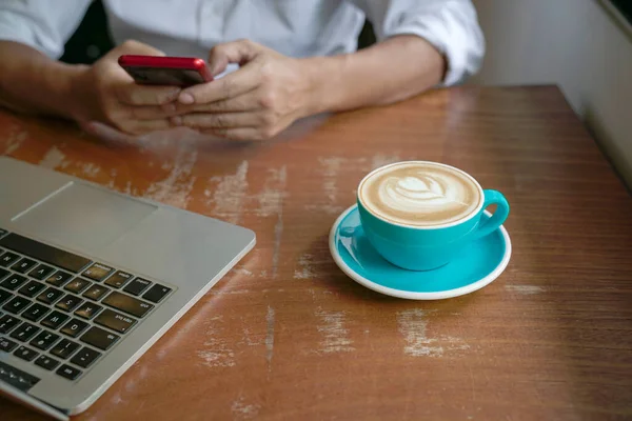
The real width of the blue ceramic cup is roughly 113 millimeters.
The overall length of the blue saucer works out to 141 millimeters.
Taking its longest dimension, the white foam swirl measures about 73 millimeters.
